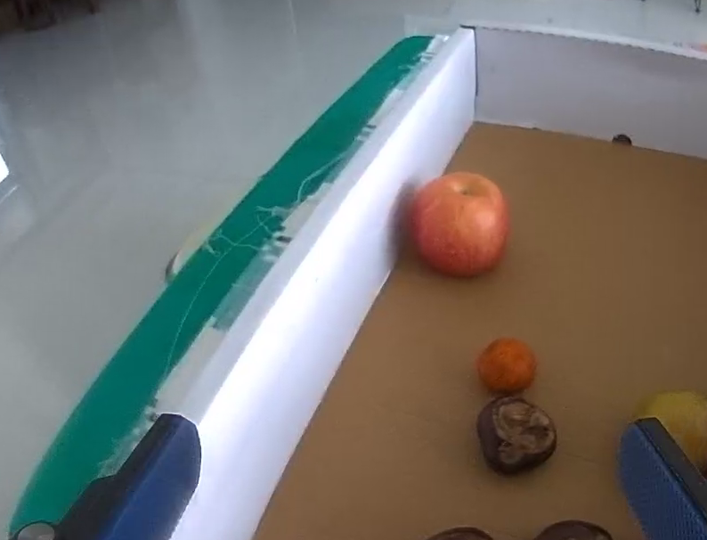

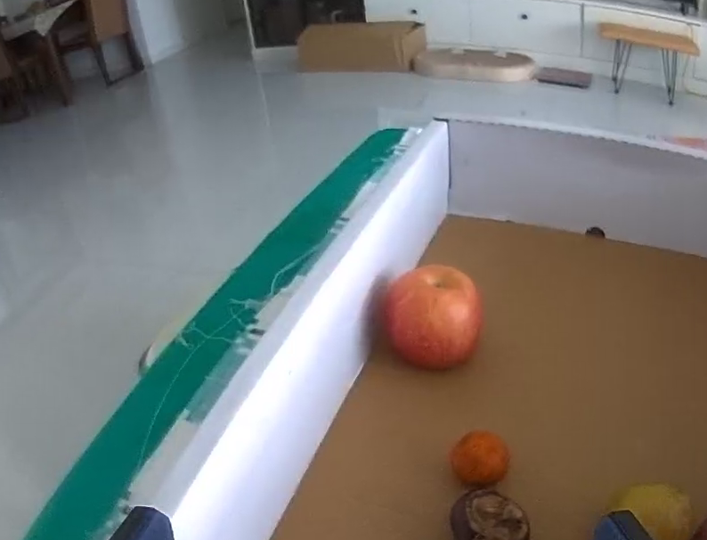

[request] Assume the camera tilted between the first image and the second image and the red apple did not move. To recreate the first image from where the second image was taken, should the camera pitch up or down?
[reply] down
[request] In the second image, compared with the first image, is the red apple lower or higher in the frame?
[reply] lower
